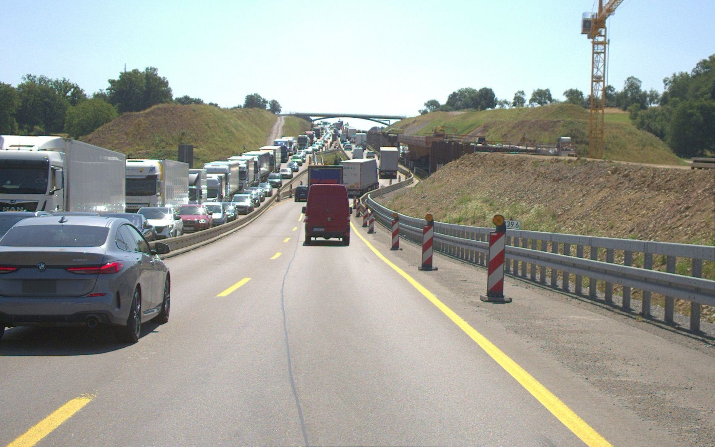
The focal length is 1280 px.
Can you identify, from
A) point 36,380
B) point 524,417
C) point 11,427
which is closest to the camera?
point 11,427

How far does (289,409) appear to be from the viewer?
9717mm

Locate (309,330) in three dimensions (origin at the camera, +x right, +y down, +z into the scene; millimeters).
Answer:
(-584, 1433, 16446)

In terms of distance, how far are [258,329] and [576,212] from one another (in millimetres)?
47408

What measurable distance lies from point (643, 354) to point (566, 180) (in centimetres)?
6154

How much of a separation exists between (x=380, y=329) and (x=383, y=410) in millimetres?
6985

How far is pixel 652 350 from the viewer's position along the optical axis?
14910 millimetres

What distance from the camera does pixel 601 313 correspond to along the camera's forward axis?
68.2 ft

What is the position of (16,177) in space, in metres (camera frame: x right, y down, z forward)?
(-11.55, -1.41, 43.59)

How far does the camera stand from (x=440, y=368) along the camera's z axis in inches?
503

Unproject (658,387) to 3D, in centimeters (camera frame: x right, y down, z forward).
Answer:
(274, 152, 1152)

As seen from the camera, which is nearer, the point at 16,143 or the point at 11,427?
the point at 11,427

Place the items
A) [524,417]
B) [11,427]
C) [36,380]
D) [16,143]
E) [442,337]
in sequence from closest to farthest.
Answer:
[11,427], [524,417], [36,380], [442,337], [16,143]

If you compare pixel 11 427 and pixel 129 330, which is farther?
pixel 129 330

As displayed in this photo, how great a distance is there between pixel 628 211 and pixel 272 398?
1746 inches

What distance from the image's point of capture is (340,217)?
5425cm

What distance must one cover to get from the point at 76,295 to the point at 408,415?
14.5ft

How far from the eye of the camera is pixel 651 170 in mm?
59926

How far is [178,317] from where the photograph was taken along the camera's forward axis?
1830 centimetres

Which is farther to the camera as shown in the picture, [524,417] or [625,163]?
[625,163]

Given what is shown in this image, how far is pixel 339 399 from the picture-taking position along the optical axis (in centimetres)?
1040

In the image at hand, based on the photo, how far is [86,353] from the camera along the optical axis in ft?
44.7

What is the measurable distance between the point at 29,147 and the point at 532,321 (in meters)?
28.5
